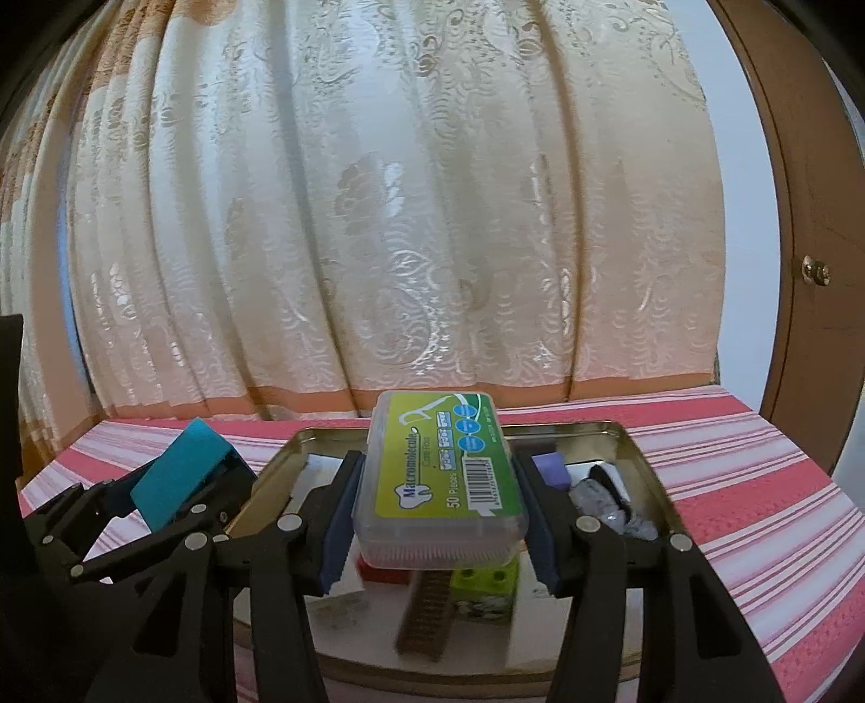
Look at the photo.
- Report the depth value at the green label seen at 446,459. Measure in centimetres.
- The green label seen at 446,459 sits about 10.7 cm away.
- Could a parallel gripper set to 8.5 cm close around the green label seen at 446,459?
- Yes.
